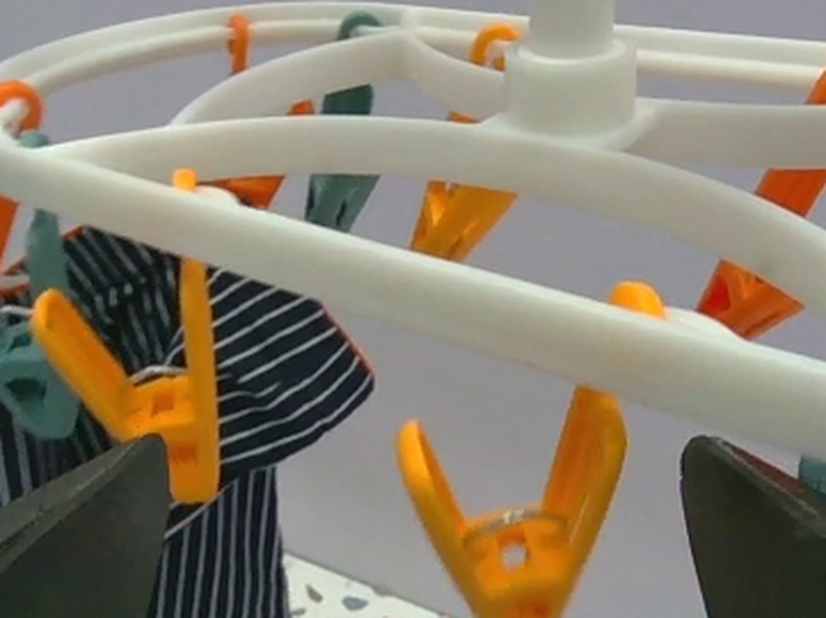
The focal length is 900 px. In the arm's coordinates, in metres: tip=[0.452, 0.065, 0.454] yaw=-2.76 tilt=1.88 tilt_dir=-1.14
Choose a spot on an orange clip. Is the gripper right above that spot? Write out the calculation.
Orange clip: at (513, 559)
Where the gripper would land: (423, 458)
Error right in the image ≈ 0.017 m
Error up in the image ≈ -0.012 m
Image right, in the arm's axes = (cos(yaw), sin(yaw)) = (cos(-2.76), sin(-2.76)) = (-0.928, -0.372)
Image up, in the arm's axes = (-sin(yaw), cos(yaw)) = (0.372, -0.928)
Move = error right * image right + error up * image up = 0.017 * (-0.928, -0.372) + (-0.012) * (0.372, -0.928) = (-0.020, 0.005) m
New position = tip + move = (0.452, 0.065) + (-0.020, 0.005) = (0.432, 0.070) m
Length of the move = sqrt((-0.020)^2 + 0.005^2) = 0.021 m
Lined up (within 0.02 m)? 0.021 >= 0.02, so no
